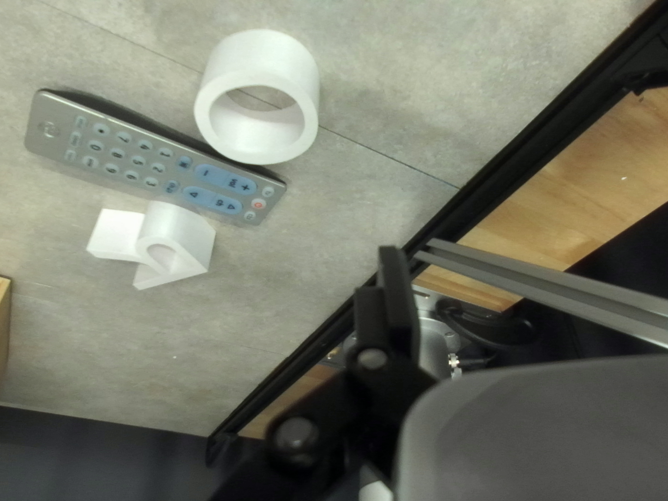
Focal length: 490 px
How far would I have to move to get from the remote at pixel (148, 167) to the spot at (325, 202) in a straight line in millimetres? Number only.

126

How far would I have to move to get from the spot at (539, 243) to the spot at (414, 183) in a straight line in millimetres? Number only.

134

How far would I have to move to get from the spot at (581, 291) to the spot at (46, 78) in a straight line in millimetres? Number only.

327

How far would I have to move to get from the spot at (277, 247) to the spot at (507, 387) in a straight line in millimetres? Number only.

350

